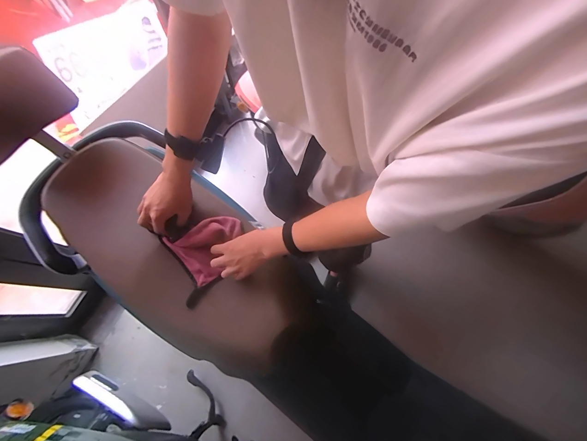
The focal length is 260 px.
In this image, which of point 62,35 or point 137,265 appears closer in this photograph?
point 137,265

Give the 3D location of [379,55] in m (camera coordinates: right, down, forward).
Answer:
(0.069, -0.133, 0.213)

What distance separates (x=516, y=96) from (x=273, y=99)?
28.1 cm

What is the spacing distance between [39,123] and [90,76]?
1.641 m

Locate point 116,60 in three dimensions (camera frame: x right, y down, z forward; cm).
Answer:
(-126.2, -113.4, 188.0)

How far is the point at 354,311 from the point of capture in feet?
3.798

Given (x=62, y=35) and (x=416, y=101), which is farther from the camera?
(x=62, y=35)

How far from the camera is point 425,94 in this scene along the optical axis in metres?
0.213

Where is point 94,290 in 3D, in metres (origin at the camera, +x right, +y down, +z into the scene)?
(-0.963, 0.340, 1.278)

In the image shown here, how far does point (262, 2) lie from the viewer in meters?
0.251

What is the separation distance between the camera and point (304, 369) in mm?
1068

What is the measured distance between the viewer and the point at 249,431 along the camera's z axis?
120.1 cm

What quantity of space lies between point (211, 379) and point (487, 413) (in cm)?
116.8

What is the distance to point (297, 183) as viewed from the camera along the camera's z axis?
54.3 cm

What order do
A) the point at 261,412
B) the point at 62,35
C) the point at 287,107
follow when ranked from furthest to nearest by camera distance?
the point at 62,35, the point at 261,412, the point at 287,107

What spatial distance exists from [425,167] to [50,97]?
0.741 m

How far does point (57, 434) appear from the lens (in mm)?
678

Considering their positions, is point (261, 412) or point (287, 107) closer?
point (287, 107)

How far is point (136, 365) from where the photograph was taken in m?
1.240

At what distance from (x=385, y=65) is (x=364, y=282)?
44.24 inches

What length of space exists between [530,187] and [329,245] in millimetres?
239

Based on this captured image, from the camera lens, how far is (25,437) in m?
0.640

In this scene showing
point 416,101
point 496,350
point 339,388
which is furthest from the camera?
point 339,388
